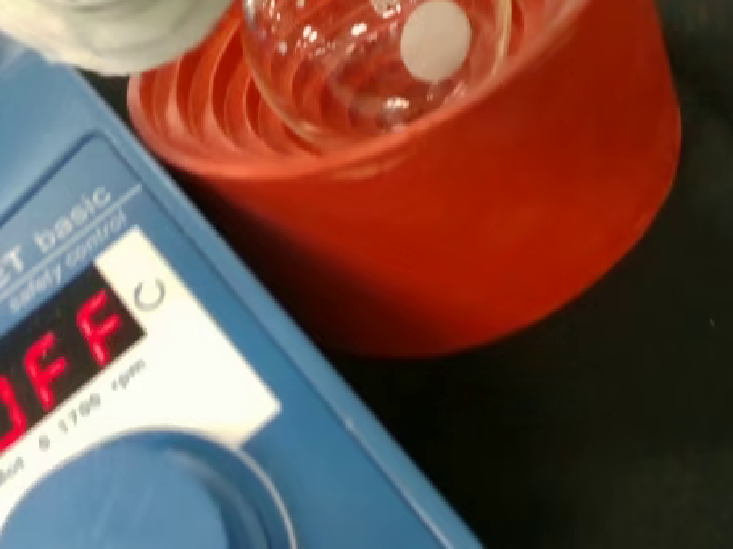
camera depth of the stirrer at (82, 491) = 12.0 cm
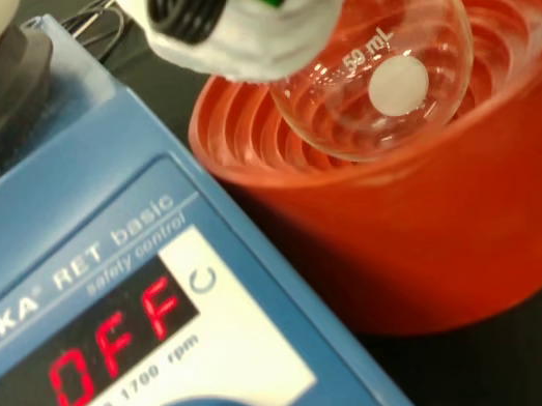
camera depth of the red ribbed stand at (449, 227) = 12.2 cm
